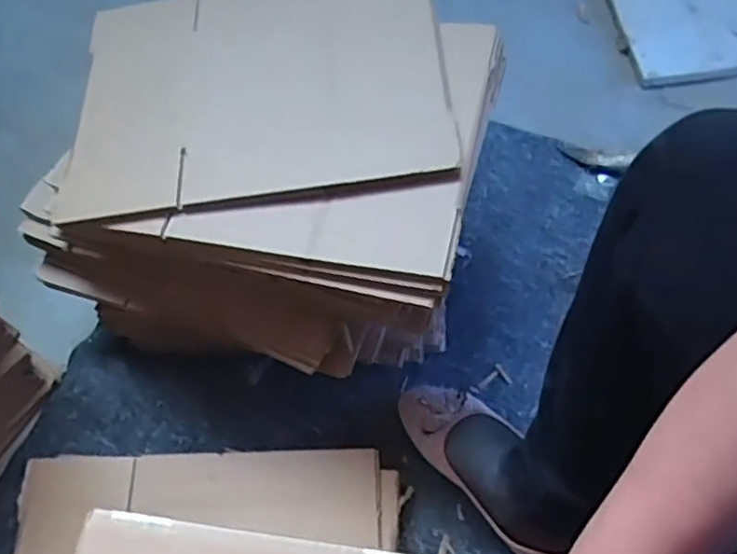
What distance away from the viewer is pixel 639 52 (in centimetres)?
100.7

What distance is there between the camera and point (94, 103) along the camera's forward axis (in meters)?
0.698

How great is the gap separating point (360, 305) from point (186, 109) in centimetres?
25.6

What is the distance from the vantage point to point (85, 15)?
1.131 m

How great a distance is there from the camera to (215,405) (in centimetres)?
77.6

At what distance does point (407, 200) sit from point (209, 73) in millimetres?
240

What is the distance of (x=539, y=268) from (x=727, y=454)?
20.68 inches

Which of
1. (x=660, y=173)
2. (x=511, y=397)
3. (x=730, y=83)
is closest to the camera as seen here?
(x=660, y=173)

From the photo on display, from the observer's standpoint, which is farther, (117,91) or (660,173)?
(117,91)

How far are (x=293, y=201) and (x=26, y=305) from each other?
1.600ft

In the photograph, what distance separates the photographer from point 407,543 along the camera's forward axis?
0.703 meters

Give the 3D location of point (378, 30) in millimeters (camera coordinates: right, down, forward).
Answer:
(9, -233, 633)

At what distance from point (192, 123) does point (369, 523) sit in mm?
432

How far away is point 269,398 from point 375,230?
0.275 metres

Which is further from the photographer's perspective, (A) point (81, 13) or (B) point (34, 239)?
(A) point (81, 13)

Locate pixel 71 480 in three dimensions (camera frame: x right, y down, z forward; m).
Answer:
(-0.316, 0.216, 0.712)

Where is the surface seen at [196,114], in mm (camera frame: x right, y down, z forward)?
(-165, -156, 640)

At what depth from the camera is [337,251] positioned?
23.71 inches

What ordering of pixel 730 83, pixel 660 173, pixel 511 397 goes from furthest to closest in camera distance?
1. pixel 730 83
2. pixel 511 397
3. pixel 660 173

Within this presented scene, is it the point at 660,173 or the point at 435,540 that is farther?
the point at 435,540

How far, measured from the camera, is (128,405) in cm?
78.5

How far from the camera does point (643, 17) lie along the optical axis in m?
1.033

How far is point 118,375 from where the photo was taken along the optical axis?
78.5 centimetres
